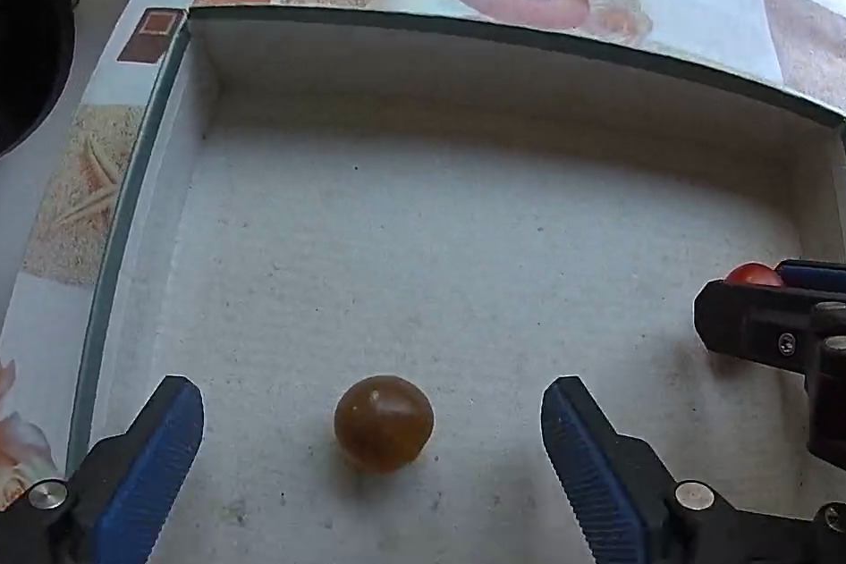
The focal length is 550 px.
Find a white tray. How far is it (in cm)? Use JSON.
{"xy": [482, 213], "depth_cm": 15.2}
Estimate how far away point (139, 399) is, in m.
0.134
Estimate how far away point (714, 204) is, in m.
0.152
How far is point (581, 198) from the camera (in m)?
0.153
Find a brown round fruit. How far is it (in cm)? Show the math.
Location: (383, 415)
Opposite edges: (340, 444), (428, 400)
Size in pixels = sqrt((428 - 340)^2 + (444 - 400)^2) = 98 px
Real size ≈ 2.2 cm
Depth = focal length * real size / size in pixels = 550 * 2.2 / 98 = 12.3 cm
